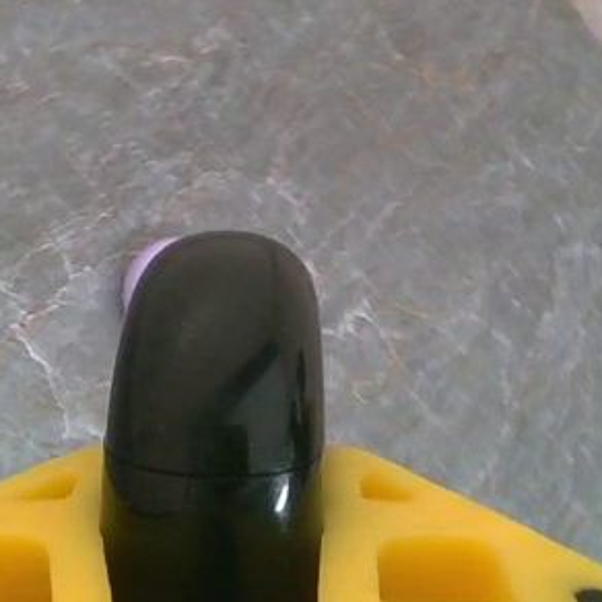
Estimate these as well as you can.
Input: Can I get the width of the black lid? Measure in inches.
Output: About 0.8 inches
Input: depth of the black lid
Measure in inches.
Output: About 2.7 inches
